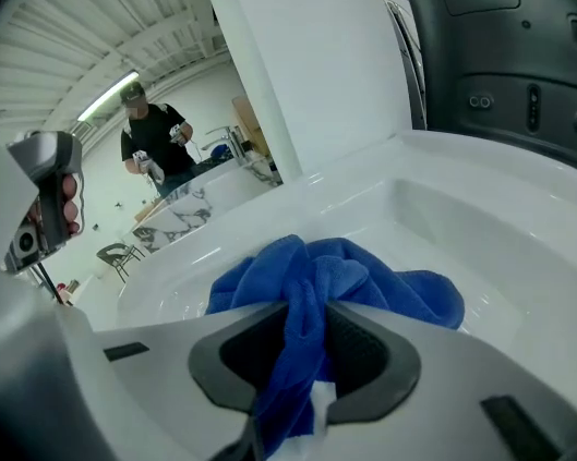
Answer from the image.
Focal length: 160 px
which is deeper the spot at pixel [206, 93] or the towel near [333, 273]
[a] the spot at pixel [206, 93] [b] the towel near [333, 273]
Answer: [a]
Is it the spot at pixel [443, 193] or the spot at pixel [213, 113] that's closer to the camera?
[a] the spot at pixel [213, 113] [b] the spot at pixel [443, 193]
Answer: [b]
Please compute the straight-line distance between the spot at pixel [443, 193] and the spot at pixel [449, 166].
[a] 5.7 cm [b] 19.3 cm [c] 8.6 cm [d] 12.9 cm
Answer: [a]
